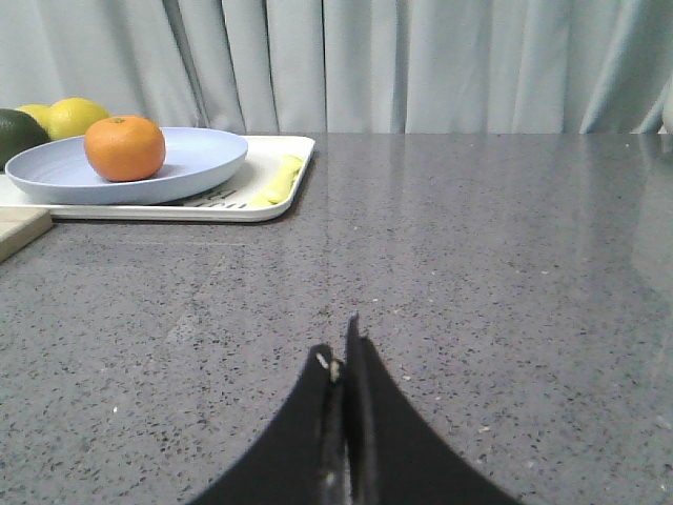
The point at (x=536, y=448) lies at roughly 21.2 centimeters from the camera.
The point at (x=76, y=77) has a depth from the camera of 75.9 centimeters.
From where the picture was taken, the point at (x=27, y=179) is about 49.5 centimeters away.
The distance from the camera to the point at (x=323, y=427) is 7.9 centimeters.
The photo places the point at (x=657, y=321) at a depth of 29.4 centimeters.
